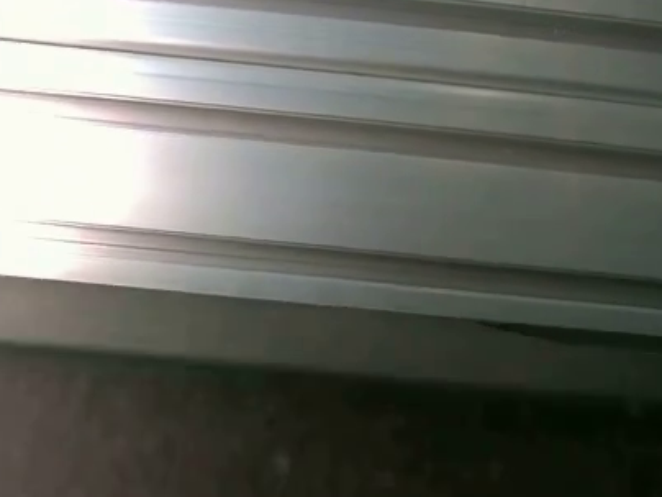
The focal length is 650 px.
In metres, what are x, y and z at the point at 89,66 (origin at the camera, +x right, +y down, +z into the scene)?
(-0.078, -0.059, 0.222)

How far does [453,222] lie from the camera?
21.7 cm

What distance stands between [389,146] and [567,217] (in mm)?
65

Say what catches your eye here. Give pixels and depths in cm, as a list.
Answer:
- ribbed grey panel (395,135): 21.7 cm

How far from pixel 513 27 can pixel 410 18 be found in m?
0.033

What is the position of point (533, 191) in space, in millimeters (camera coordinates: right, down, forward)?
(68, -19, 214)

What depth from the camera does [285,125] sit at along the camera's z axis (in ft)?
0.721

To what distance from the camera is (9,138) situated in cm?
22.7

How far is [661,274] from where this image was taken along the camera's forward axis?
8.24 inches

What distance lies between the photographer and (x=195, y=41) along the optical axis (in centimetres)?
21.8

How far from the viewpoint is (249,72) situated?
0.218 meters

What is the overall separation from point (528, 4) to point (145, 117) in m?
0.130

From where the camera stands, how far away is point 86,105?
0.734ft

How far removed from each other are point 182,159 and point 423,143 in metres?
0.080

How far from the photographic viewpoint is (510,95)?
0.692 feet
